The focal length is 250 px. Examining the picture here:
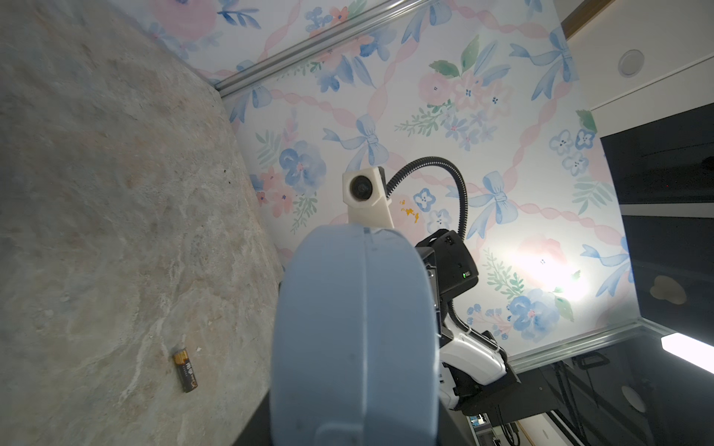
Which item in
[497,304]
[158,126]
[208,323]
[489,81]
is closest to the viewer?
[208,323]

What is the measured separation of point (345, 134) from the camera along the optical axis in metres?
0.747

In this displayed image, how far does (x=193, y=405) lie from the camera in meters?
0.323

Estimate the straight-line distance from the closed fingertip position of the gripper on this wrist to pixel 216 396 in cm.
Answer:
37.7

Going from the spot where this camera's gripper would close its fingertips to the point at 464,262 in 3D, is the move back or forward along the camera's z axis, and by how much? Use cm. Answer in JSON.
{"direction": "forward", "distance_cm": 17.2}

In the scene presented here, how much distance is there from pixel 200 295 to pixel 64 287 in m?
0.171

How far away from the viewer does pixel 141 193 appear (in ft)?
1.154

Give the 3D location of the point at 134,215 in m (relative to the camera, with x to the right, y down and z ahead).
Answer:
(-0.288, -0.015, 0.331)

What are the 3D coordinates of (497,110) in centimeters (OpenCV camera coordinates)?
(40.9, -30.6, 69.9)

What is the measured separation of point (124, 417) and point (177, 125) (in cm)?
44.0

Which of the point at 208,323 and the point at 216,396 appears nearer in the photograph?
the point at 216,396

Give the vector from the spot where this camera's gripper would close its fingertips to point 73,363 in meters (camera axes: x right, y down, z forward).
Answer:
(-0.251, 0.064, 0.128)

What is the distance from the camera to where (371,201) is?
8.82 inches

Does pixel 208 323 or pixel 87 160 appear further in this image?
pixel 208 323

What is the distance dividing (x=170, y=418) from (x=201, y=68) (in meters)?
0.731

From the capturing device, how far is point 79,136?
0.294 metres

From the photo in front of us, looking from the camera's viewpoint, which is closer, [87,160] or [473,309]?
[87,160]

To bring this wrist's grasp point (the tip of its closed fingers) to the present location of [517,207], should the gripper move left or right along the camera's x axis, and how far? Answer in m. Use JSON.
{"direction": "right", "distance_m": 0.472}

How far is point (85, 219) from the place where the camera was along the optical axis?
27.2 cm

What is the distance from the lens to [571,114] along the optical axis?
2.227 feet

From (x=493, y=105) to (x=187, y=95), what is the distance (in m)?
0.774

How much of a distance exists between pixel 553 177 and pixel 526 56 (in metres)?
0.321

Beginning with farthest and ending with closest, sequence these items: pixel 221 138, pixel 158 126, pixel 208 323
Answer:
pixel 221 138, pixel 158 126, pixel 208 323

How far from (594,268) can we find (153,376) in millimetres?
1008

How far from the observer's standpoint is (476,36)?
0.690 meters

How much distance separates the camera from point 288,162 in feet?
2.527

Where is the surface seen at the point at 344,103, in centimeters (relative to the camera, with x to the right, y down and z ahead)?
(-2.3, -34.5, 74.0)
